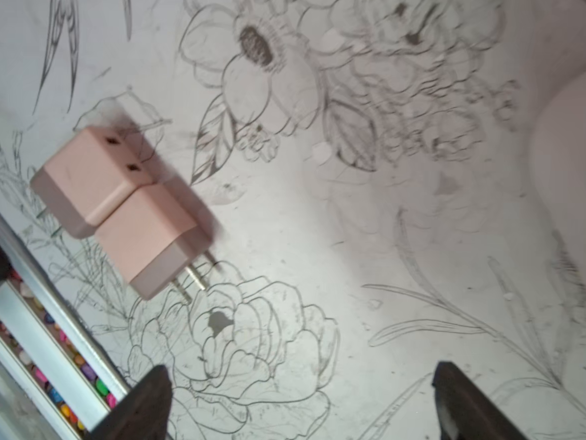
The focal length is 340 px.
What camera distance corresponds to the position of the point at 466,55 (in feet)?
0.566

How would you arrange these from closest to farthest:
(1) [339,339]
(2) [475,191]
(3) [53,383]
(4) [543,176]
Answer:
(4) [543,176], (2) [475,191], (1) [339,339], (3) [53,383]

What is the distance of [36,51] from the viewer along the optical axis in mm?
197

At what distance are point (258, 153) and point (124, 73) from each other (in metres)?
0.089

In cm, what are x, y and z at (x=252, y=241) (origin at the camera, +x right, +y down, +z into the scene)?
(-2.3, 1.1, 20.2)

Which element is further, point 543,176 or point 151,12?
point 151,12

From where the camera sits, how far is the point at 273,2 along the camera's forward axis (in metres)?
0.178

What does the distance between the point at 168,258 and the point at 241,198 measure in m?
0.050

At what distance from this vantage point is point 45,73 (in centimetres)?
19.8

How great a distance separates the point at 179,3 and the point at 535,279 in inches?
9.74

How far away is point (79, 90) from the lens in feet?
0.650

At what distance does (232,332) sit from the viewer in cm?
21.3

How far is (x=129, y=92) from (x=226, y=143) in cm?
6.3

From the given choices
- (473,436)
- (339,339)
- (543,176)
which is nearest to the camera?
(473,436)

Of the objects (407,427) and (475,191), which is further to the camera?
(407,427)

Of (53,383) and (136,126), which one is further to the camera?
(53,383)

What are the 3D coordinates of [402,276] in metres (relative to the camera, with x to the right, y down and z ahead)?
(0.064, 0.030, 0.197)

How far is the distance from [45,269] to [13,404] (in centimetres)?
8.6

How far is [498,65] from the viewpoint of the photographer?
172 millimetres

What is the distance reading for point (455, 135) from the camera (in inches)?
7.09

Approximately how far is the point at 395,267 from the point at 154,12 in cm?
19.3

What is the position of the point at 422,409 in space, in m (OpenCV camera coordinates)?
(0.078, 0.105, 0.209)

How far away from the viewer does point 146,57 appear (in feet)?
0.625
